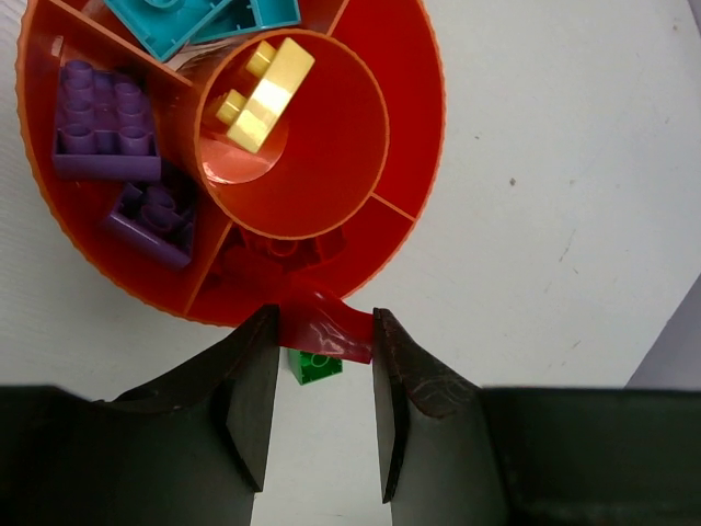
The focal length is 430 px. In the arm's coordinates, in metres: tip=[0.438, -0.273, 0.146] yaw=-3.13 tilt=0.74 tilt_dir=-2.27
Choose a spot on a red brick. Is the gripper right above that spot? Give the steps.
Red brick: pixel (342, 336)
Spot straight below the gripper: (326, 315)
Gap right in the picture ~ -0.001 m
Gap up in the picture ~ -0.002 m
Picture right, in the arm's axes = (cos(yaw), sin(yaw)) = (cos(-3.13), sin(-3.13)) = (-1.000, -0.012)
Picture up, in the arm's axes = (-sin(yaw), cos(yaw)) = (0.012, -1.000)
Move = gap right * picture right + gap up * picture up = -0.001 * (-1.000, -0.012) + (-0.002) * (0.012, -1.000) = (0.001, 0.002) m
Target = tip + move = (0.438, -0.273) + (0.001, 0.002) = (0.439, -0.271) m
Distance to move = sqrt(0.001**2 + 0.002**2) = 0.002 m
Lined up (within 0.02 m)? 0.002 < 0.02, so yes
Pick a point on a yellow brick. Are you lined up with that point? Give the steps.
Yellow brick: pixel (264, 92)
Spot straight below the gripper: (326, 315)
Gap right in the picture ~ -0.018 m
Gap up in the picture ~ 0.071 m
Picture right, in the arm's axes = (cos(yaw), sin(yaw)) = (cos(-3.13), sin(-3.13)) = (-1.000, -0.012)
Picture up, in the arm's axes = (-sin(yaw), cos(yaw)) = (0.012, -1.000)
Move = gap right * picture right + gap up * picture up = -0.018 * (-1.000, -0.012) + 0.071 * (0.012, -1.000) = (0.019, -0.071) m
Target = tip + move = (0.438, -0.273) + (0.019, -0.071) = (0.457, -0.344) m
Distance to move = sqrt(0.019**2 + (-0.071)**2) = 0.073 m
Lined up (within 0.02 m)? 0.073 >= 0.02, so no
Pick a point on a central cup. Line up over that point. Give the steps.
Central cup: pixel (330, 144)
Spot straight below the gripper: (326, 315)
Gap right in the picture ~ 0.021 m
Gap up in the picture ~ 0.055 m
Picture right, in the arm's axes = (cos(yaw), sin(yaw)) = (cos(-3.13), sin(-3.13)) = (-1.000, -0.012)
Picture up, in the arm's axes = (-sin(yaw), cos(yaw)) = (0.012, -1.000)
Move = gap right * picture right + gap up * picture up = 0.021 * (-1.000, -0.012) + 0.055 * (0.012, -1.000) = (-0.020, -0.055) m
Target = tip + move = (0.438, -0.273) + (-0.020, -0.055) = (0.418, -0.328) m
Distance to move = sqrt((-0.020)**2 + (-0.055)**2) = 0.059 m
Already lined up (within 0.02 m)? 0.059 >= 0.02, so no
